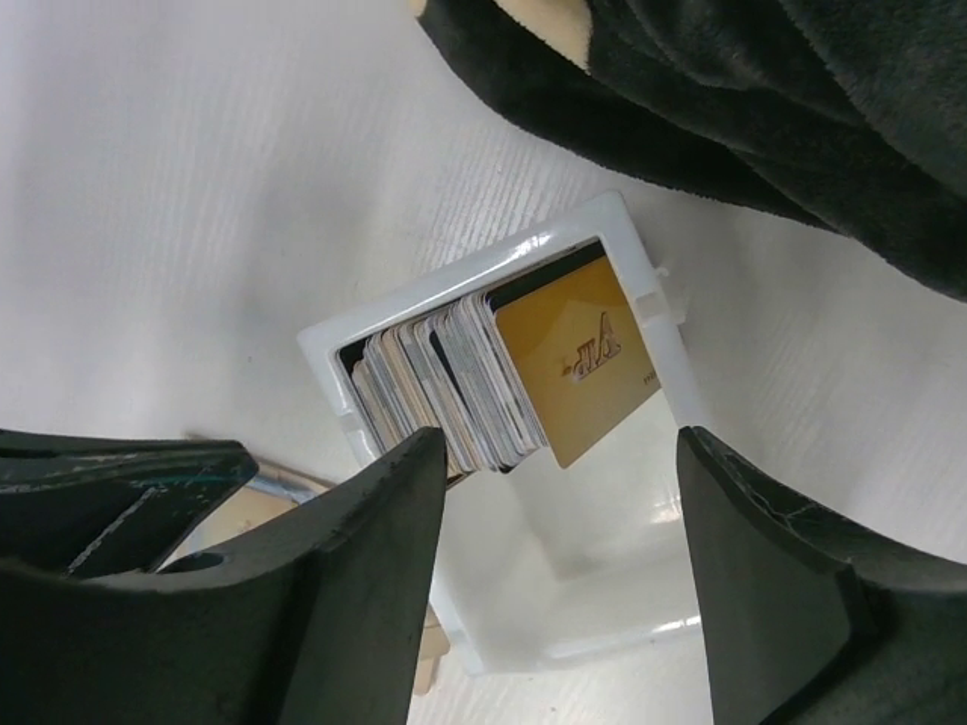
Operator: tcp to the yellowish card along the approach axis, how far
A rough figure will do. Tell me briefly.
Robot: 60mm along the approach axis.
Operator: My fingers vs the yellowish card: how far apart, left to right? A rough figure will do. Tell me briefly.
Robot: My estimate is 2mm right.
